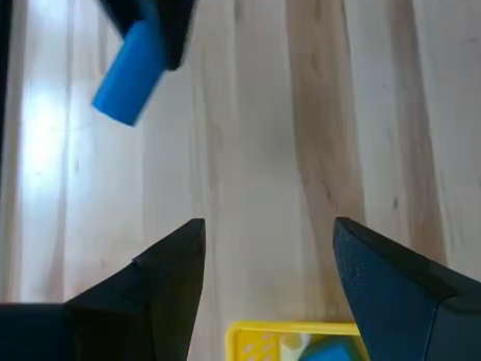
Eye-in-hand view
**Question:** For alignment with the yellow basket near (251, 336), how should the TCP move across and up or down in its own frame, in mm? Positive means left and up.
**Answer:** [5, -97]

**Question:** What's the along-axis gap between the gripper tips and the yellow basket, in mm?
**Answer:** 54

